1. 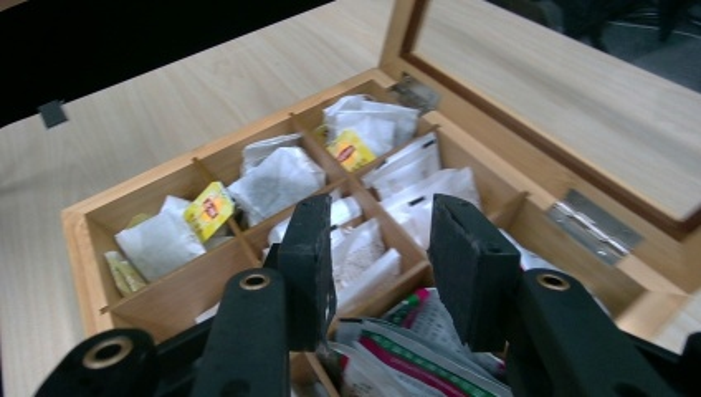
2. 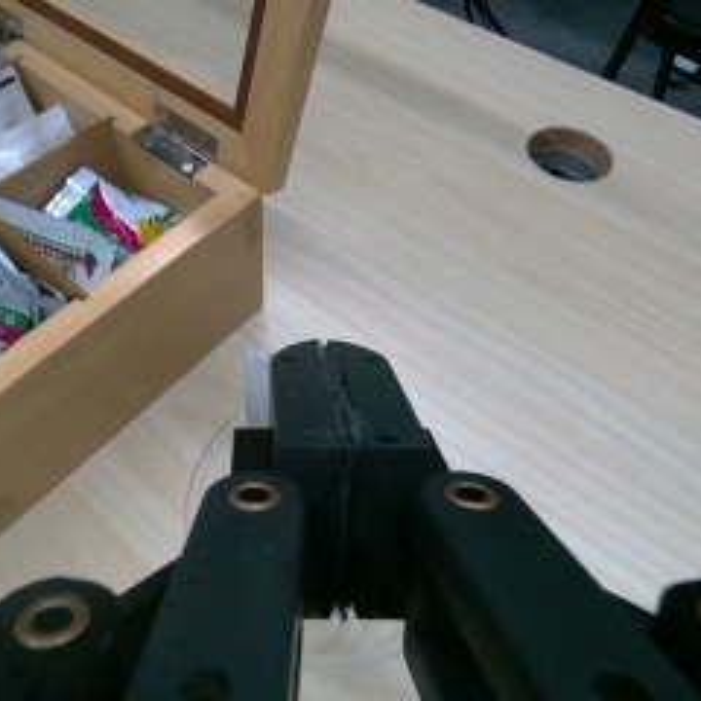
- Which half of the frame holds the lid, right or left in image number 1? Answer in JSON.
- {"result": "right"}
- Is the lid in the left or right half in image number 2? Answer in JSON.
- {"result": "left"}
